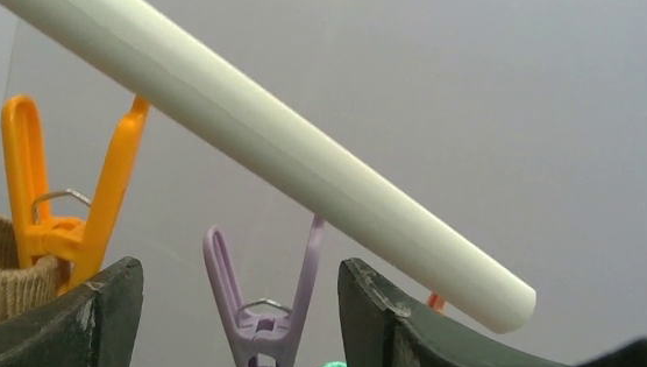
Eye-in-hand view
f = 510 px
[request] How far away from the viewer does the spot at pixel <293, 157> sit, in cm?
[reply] 12 centimeters
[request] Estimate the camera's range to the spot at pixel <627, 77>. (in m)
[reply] 0.42 meters
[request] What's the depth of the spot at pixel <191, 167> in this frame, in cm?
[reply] 53 centimeters
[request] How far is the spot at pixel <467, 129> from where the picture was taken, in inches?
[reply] 18 inches
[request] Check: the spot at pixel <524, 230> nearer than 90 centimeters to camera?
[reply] Yes
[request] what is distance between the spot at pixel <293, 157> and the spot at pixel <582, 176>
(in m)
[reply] 0.38 meters
